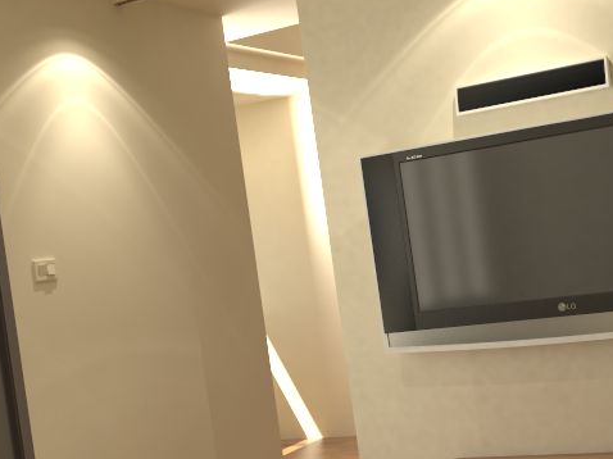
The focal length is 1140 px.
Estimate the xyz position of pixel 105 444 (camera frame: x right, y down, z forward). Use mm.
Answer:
(-811, 868, 4546)

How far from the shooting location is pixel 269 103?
8.34 m

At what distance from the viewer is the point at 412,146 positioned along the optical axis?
4248mm

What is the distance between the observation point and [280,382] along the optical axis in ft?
27.6

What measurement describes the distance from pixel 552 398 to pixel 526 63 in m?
1.22

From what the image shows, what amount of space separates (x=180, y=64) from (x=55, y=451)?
202cm

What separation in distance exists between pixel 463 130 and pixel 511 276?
0.59 m

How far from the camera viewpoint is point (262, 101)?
27.4ft

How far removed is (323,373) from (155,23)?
144 inches

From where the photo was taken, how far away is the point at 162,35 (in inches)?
209

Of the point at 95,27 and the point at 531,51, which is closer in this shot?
the point at 531,51

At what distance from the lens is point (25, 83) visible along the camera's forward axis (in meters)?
4.42

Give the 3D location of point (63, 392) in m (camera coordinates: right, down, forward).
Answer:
(-0.94, 0.63, 4.36)

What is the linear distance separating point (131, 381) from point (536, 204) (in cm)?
185

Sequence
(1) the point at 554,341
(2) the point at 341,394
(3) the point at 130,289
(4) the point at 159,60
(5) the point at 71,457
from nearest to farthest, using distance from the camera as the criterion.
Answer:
(1) the point at 554,341 < (5) the point at 71,457 < (3) the point at 130,289 < (4) the point at 159,60 < (2) the point at 341,394

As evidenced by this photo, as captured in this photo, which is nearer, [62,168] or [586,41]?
[586,41]

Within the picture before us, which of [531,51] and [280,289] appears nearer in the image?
[531,51]

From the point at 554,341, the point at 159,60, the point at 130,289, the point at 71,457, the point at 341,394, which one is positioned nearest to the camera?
the point at 554,341

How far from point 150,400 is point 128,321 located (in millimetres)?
362

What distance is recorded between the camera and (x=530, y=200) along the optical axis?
404cm

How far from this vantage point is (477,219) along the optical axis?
163 inches

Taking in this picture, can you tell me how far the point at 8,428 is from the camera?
4.10 meters

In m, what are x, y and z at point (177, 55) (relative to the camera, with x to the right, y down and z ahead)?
(-0.61, -0.82, 5.41)
